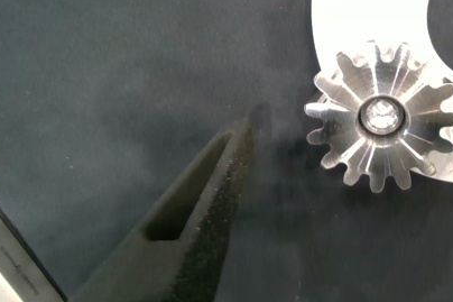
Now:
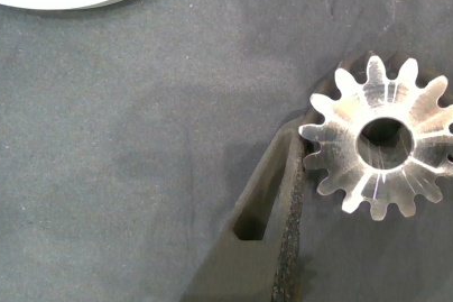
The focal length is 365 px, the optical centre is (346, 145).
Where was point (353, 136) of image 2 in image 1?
moved
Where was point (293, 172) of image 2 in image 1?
on the gripper
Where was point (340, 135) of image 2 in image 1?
moved
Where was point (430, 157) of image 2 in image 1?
moved
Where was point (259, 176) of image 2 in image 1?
on the gripper
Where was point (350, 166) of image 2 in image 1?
moved
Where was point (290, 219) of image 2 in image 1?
on the gripper
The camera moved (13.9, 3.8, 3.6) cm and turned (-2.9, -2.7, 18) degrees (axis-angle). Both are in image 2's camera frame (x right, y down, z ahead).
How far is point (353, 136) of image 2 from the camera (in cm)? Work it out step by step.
Match in image 1: it moved, so can't triangulate
Depth by eye ~ 10.4 cm
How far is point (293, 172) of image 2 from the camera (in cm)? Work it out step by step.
Match in image 1: it moves with the camera, so can't triangulate
Depth by eye ~ 9.4 cm
